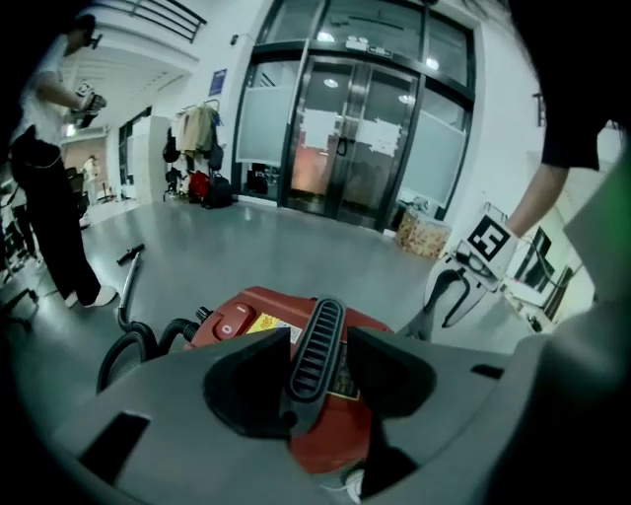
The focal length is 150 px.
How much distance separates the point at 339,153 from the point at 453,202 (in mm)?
1926

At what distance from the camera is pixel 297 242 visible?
1.42 meters

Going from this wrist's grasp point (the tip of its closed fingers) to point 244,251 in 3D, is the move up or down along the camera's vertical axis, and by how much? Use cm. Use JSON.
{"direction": "up", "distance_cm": 7.4}

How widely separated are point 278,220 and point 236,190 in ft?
4.08

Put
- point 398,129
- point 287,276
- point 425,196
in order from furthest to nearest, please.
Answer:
point 425,196 → point 398,129 → point 287,276

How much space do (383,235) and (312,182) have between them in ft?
4.48

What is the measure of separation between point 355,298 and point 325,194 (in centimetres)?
175.6

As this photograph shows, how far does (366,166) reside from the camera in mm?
1906

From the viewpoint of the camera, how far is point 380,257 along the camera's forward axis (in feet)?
4.95

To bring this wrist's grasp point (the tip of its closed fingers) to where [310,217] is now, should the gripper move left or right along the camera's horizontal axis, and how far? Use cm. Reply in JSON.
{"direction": "left", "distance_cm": 14.9}

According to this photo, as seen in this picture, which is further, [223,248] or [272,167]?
[272,167]

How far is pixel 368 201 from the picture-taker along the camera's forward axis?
84.16 inches

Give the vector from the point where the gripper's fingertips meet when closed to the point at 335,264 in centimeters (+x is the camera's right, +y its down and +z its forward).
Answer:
(12.7, 4.0, 111.3)

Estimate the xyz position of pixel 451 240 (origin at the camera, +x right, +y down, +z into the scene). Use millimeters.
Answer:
(2195, -225, 2006)

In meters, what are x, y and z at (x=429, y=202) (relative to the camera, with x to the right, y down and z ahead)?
(1.765, -0.821, 2.009)

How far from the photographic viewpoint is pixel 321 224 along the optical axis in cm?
202.1

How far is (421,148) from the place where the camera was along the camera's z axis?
1656 millimetres

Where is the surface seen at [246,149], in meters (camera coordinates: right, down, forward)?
(-1.178, -1.699, 1.993)

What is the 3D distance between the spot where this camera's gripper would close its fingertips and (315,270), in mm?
982

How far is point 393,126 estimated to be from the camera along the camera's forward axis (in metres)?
1.57

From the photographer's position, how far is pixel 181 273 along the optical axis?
2.390 ft

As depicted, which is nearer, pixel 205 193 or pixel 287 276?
pixel 287 276

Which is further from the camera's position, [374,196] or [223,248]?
[374,196]

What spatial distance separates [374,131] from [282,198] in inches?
66.52

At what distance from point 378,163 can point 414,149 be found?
0.61 meters

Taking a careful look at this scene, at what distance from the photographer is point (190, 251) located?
940 mm

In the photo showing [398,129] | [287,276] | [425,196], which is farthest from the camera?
[425,196]
